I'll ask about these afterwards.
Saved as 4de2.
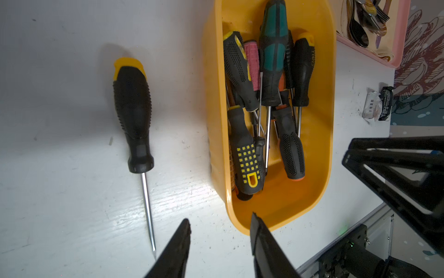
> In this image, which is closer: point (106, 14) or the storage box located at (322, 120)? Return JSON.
{"value": "point (106, 14)"}
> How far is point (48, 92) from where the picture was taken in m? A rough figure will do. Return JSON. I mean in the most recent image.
{"value_m": 0.13}
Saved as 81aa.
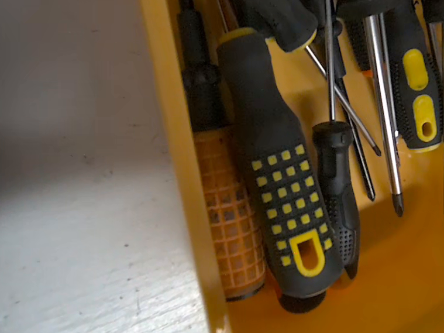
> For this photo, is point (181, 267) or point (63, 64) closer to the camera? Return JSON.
{"value": "point (63, 64)"}
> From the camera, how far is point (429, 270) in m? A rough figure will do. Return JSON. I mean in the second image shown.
{"value_m": 0.18}
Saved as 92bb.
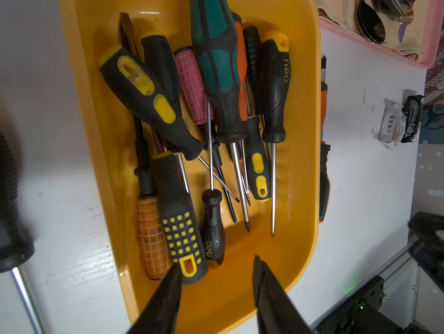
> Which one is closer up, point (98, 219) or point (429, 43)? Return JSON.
{"value": "point (98, 219)"}
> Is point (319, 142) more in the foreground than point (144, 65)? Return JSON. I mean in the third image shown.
{"value": false}
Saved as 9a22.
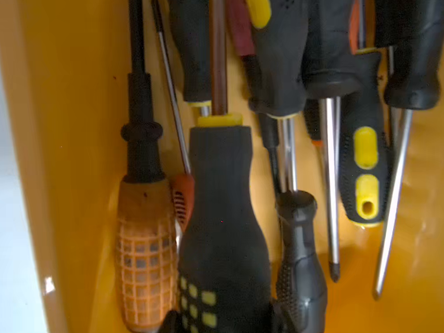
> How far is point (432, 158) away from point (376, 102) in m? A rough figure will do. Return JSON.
{"value_m": 0.03}
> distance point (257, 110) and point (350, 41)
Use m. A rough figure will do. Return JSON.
{"value_m": 0.05}
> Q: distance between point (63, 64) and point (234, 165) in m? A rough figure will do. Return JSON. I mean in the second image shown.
{"value_m": 0.07}
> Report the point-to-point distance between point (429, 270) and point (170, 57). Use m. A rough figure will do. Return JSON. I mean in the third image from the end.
{"value_m": 0.16}
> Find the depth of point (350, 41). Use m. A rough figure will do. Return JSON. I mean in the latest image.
{"value_m": 0.12}
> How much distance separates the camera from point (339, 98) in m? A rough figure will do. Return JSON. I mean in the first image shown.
{"value_m": 0.32}
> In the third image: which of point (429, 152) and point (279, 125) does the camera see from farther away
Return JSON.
{"value": "point (429, 152)"}
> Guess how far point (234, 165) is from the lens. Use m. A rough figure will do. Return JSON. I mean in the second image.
{"value_m": 0.15}
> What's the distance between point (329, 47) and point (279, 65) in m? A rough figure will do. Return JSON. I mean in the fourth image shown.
{"value_m": 0.04}
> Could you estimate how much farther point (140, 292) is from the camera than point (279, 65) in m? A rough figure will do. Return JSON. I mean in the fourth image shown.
{"value_m": 0.03}
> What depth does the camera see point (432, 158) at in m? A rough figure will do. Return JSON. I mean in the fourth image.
{"value_m": 0.13}
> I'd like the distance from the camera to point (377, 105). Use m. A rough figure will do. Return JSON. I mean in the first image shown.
{"value_m": 0.36}
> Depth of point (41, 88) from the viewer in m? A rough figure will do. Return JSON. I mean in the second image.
{"value_m": 0.15}
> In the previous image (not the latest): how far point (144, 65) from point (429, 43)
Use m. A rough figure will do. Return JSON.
{"value_m": 0.51}
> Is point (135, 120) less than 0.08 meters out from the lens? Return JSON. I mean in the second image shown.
{"value": false}
